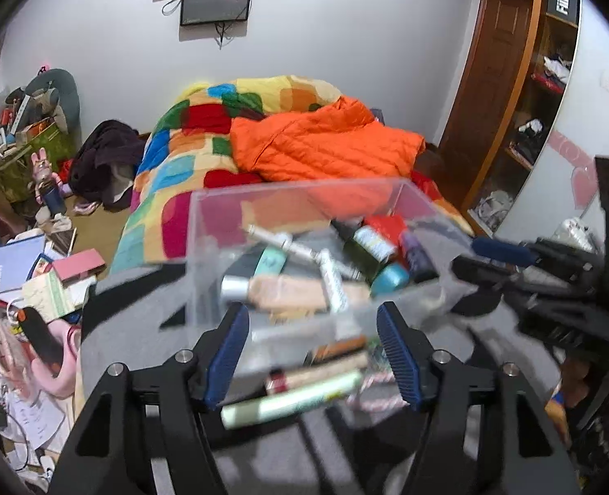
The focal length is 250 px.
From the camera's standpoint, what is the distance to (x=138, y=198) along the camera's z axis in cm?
57.6

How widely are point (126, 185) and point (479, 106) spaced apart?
2487 millimetres

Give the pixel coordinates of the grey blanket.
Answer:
(142,330)

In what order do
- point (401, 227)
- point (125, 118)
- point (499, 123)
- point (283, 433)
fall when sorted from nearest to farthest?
point (283, 433)
point (401, 227)
point (125, 118)
point (499, 123)

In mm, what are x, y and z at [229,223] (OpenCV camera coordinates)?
(-81, -26, 261)

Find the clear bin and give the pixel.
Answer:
[215, 223]

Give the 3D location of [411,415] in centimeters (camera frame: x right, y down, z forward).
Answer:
(8.5, 13.7, 15.8)

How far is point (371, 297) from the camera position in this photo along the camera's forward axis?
0.233 m

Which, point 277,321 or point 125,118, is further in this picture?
point 125,118

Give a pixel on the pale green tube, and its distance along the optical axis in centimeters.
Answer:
(290, 401), 15.3 centimeters

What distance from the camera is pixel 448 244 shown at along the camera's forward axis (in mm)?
247

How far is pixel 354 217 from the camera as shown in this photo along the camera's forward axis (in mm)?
313

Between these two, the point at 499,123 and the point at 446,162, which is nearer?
the point at 499,123

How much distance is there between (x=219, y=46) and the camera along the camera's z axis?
3.666ft

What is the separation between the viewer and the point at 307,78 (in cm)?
80.0

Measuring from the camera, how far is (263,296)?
0.718 feet

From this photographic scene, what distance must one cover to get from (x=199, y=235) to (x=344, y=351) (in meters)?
0.155

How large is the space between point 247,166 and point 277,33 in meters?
1.302

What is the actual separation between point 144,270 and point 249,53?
62.49 inches

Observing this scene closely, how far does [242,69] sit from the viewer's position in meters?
1.293
